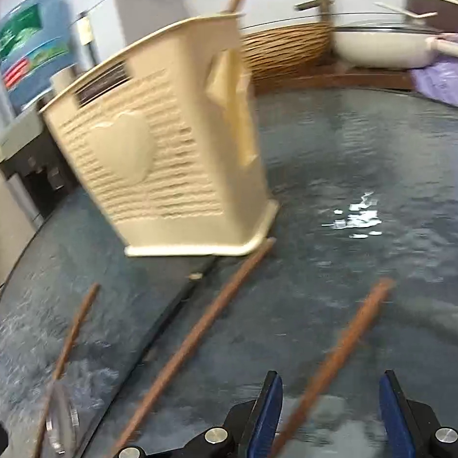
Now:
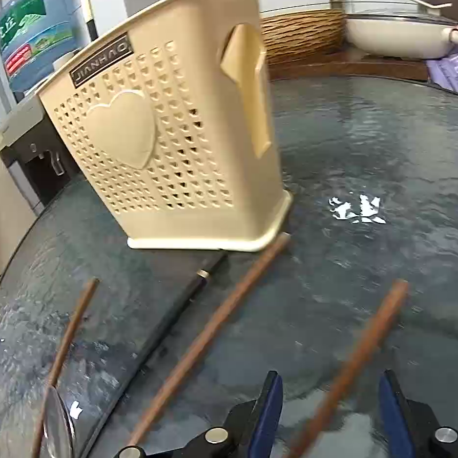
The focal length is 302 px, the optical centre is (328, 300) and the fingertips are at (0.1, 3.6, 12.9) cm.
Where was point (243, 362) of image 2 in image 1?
[233, 356]
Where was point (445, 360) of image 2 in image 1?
[422, 352]
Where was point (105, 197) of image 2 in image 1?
[104, 208]
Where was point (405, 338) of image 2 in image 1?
[385, 333]
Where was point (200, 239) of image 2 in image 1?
[192, 245]
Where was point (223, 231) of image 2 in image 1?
[212, 238]
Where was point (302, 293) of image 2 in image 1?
[287, 292]
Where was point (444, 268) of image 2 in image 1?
[423, 266]
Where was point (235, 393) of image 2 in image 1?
[225, 383]
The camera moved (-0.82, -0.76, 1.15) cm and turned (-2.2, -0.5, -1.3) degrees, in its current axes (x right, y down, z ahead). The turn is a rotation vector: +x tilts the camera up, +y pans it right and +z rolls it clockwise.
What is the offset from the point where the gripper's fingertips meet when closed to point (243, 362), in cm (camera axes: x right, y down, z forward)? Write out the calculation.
Match in image 1: (233, 356)
Lens distortion: small
Corrected for the turn = (233, 356) rotated by (2.2, 0.5, 1.3) degrees = (235, 342)
Parallax in y = 342 − 362 = -20 px
Pixels from centre = 342 − 300 = 42 px
Depth = (focal length × move down − pixels from centre × move ahead) ÷ parallax = (302 × (-0.76) − 42 × 1.15) ÷ (-20) = (-229.52 − 48.3) ÷ (-20) = -277.82 ÷ (-20) = 13.9 cm
Right of the camera ≈ -4.1 cm
Down from the camera ≈ 3.0 cm
Offset = (right, down, depth) − fingertips = (-4.1, 3.0, 13.9) − (0.1, 3.6, 12.9) = (-4.2, -0.6, 1.0) cm
Between the fingers? maybe
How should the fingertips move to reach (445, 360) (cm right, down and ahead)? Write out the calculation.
Match in image 1: (422, 352)
Lens distortion: too large to triangulate
Depth ≈ 13.7 cm
Right of the camera ≈ 5.7 cm
Down from the camera ≈ 2.9 cm
Offset = (right, down, depth) − fingertips = (5.7, 2.9, 13.7) − (0.1, 3.6, 12.9) = (5.6, -0.7, 0.8) cm
Between the fingers? no
